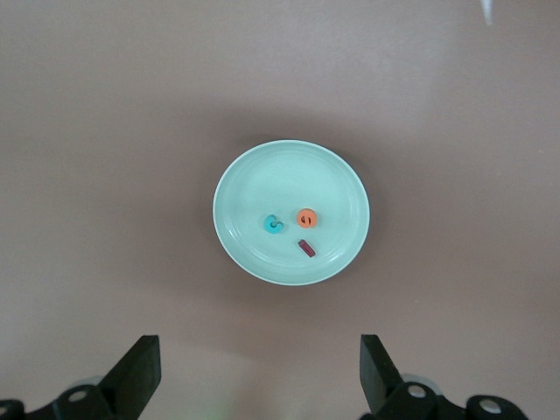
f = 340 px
Question: Need to align with the round mint-green plate at (253, 187): what's my horizontal and vertical correction (millimetres)? Use signs: + is right and down.
Answer: [-28, -72]

Question: Would moving the gripper 700 millimeters in its pointing direction leave it still before the round mint-green plate at (253, 187)? Return a boolean.
Answer: False

